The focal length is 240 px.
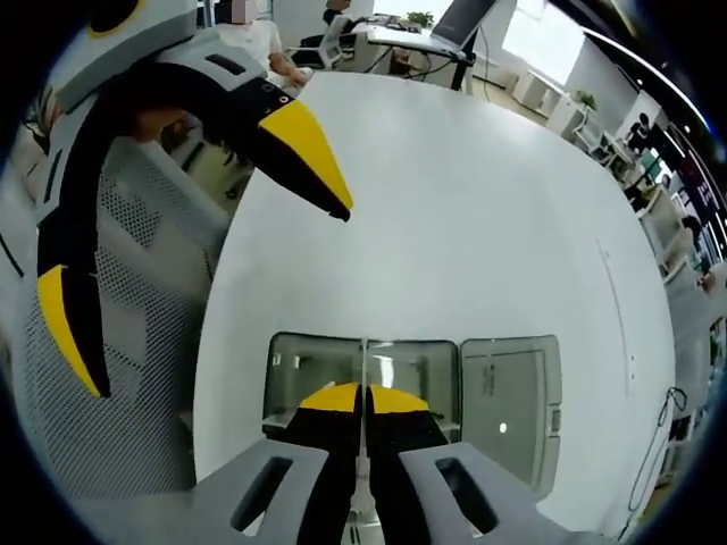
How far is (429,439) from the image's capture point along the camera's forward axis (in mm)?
61

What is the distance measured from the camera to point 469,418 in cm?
13.5

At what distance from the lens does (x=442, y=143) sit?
0.315m

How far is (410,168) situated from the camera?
0.276 meters

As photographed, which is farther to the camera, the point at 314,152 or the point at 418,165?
the point at 418,165

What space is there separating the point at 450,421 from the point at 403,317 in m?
0.092

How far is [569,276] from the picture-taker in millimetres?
235

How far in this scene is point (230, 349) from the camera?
16.8 centimetres

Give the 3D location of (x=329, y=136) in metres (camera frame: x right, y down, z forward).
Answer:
(-0.048, -0.198, 0.294)

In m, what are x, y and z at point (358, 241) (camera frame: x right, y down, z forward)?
(-0.005, -0.034, 0.222)

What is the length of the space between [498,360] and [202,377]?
0.237 metres

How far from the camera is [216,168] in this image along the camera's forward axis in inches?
47.67

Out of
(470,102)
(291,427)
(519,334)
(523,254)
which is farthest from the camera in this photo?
(470,102)

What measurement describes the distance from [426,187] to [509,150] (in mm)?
256

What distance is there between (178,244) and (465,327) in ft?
0.890

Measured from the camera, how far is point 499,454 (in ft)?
0.408

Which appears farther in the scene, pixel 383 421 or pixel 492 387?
pixel 492 387
